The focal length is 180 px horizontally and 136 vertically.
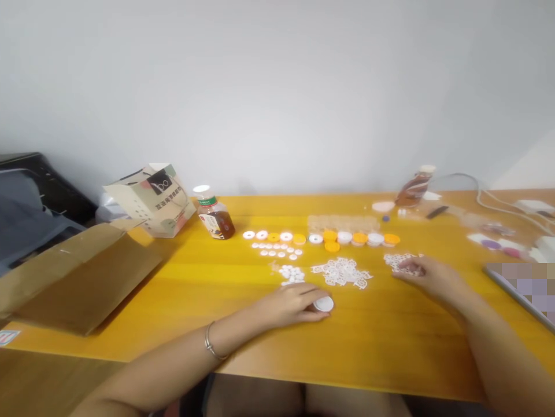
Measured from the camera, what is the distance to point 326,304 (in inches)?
12.70

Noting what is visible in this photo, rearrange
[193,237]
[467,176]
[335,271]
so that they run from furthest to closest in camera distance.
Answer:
[467,176] → [193,237] → [335,271]

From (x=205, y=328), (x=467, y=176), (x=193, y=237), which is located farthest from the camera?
(x=467, y=176)

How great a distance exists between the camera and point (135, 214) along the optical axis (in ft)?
1.470

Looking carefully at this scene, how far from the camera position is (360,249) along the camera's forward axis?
444 millimetres

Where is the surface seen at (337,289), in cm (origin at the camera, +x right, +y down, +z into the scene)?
(11.5, 20.6, 35.8)

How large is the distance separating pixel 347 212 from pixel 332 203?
0.078 m

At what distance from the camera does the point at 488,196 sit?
2.061ft

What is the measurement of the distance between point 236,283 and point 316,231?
26.3cm

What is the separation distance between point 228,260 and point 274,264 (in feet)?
0.365

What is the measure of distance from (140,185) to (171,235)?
0.208 metres

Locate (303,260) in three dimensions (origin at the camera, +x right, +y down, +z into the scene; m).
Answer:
(0.060, 0.159, 0.425)

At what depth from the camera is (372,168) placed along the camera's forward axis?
130.2 cm

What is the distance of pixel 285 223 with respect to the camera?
53.6 cm

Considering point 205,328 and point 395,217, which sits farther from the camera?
point 395,217

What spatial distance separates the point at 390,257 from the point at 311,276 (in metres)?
0.190

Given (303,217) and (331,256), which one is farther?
(303,217)

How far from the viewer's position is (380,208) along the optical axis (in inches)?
23.03

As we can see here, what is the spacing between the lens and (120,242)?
349 millimetres

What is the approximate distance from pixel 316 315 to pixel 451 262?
1.102 feet

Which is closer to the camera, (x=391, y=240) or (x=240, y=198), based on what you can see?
(x=391, y=240)

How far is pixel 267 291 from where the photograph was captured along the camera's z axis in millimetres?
360

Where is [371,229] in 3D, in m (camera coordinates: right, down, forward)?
(0.248, 0.074, 0.498)
